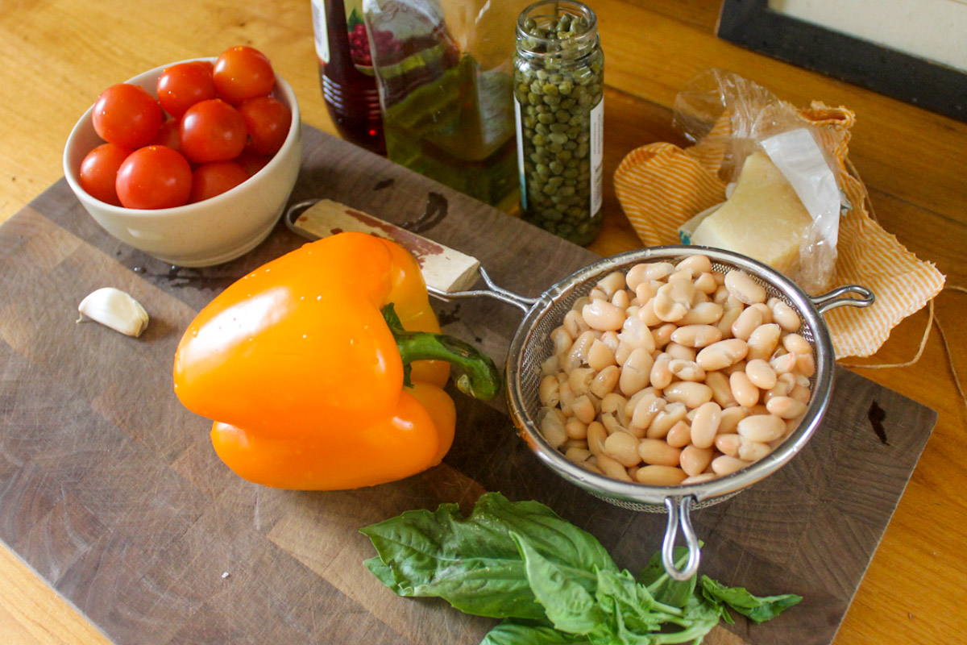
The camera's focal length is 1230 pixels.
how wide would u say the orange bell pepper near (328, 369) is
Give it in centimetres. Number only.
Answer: 10.1
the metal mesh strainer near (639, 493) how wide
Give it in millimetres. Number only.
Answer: 131
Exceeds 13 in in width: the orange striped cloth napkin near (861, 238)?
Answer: No
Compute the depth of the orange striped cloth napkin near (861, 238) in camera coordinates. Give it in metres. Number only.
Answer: 0.588
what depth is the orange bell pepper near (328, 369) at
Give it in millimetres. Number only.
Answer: 485
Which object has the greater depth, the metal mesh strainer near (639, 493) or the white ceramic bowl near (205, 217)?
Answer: white ceramic bowl
